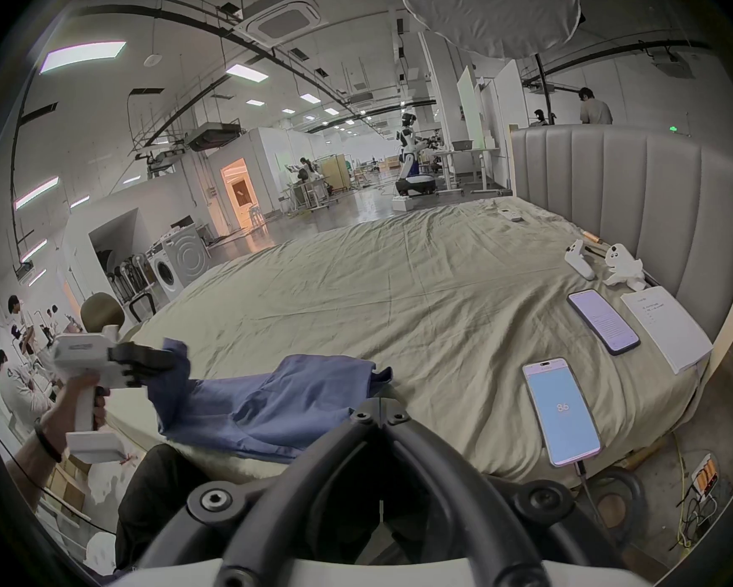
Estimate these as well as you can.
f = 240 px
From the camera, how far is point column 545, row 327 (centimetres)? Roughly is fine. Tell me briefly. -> I'd say 33 centimeters.
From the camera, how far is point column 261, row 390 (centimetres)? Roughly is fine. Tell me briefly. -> I'd say 34 centimeters.
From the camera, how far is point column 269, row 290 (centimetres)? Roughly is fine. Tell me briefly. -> I'd say 75 centimeters.
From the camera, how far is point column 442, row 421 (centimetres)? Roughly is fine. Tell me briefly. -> I'd say 26 centimeters.
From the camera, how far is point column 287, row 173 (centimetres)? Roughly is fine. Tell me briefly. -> I'd say 680 centimeters.
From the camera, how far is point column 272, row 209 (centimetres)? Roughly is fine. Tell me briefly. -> I'd say 679 centimeters.
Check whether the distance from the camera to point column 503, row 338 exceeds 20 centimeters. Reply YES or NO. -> YES.
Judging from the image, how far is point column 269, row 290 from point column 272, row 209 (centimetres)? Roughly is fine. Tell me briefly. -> Somewhere around 708 centimeters.
